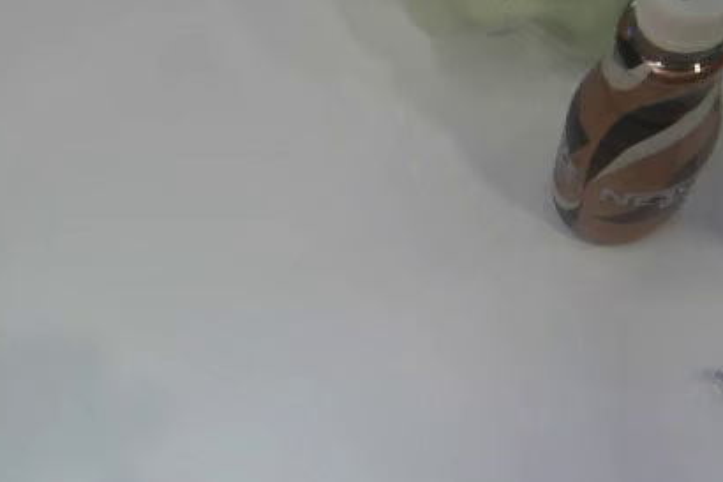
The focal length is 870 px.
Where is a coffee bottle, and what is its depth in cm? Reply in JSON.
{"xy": [644, 115], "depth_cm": 30.3}
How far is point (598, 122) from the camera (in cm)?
32.2
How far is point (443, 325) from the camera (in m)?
0.42
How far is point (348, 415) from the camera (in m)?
0.42
